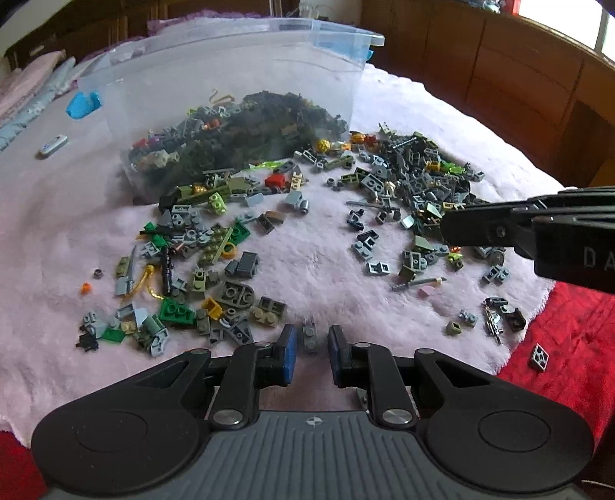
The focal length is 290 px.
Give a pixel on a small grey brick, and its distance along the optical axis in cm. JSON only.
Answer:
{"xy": [309, 335], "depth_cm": 16.1}

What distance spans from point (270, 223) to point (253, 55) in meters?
0.14

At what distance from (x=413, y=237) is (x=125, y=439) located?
219mm

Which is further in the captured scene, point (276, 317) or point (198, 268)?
point (198, 268)

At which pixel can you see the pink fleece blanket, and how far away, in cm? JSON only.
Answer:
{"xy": [315, 269], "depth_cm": 19.2}

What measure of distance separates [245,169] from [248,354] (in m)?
0.21

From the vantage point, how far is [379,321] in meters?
0.17

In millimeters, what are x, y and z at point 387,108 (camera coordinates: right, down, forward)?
(115, -244, 397)

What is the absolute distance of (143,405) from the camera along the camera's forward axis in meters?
0.06

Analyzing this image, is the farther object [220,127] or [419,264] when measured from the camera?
[220,127]

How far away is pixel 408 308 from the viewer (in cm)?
17.9

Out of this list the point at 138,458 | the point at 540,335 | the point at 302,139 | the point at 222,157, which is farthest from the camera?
the point at 302,139

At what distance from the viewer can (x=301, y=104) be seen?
0.24 metres

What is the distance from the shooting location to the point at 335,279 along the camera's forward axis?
188mm

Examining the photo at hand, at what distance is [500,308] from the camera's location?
17.7 cm

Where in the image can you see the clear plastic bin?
[238,77]

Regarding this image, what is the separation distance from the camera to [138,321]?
6.08 inches

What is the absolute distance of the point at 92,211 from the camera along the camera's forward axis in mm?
221

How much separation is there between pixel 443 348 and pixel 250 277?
130 millimetres

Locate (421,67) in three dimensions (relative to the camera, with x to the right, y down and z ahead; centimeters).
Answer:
(59.9, -109.7, 124.9)
